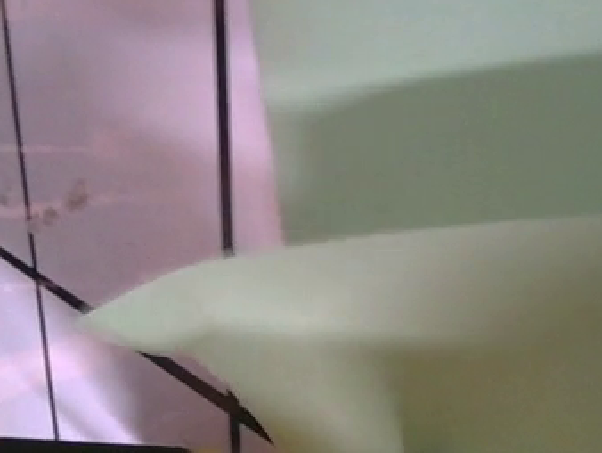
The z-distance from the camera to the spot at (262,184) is 118 mm.
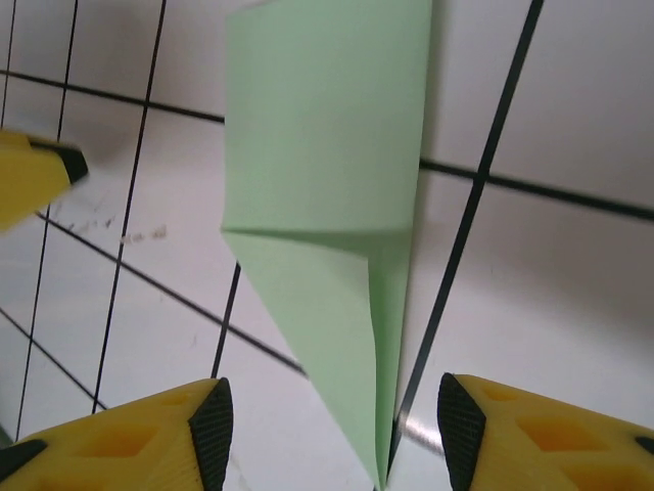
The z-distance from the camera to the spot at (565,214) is 127 mm.
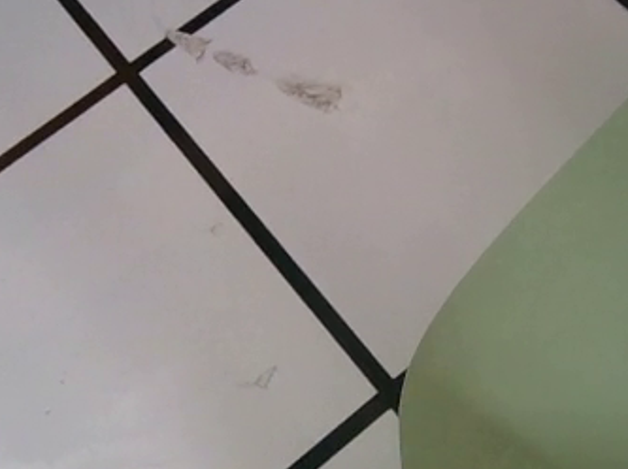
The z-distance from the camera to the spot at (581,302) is 142 mm.
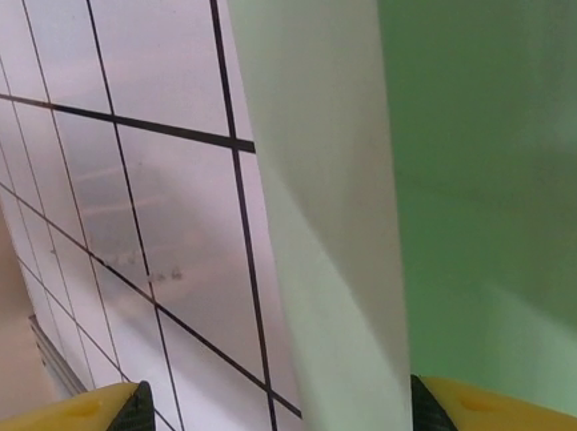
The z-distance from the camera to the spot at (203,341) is 245 mm.
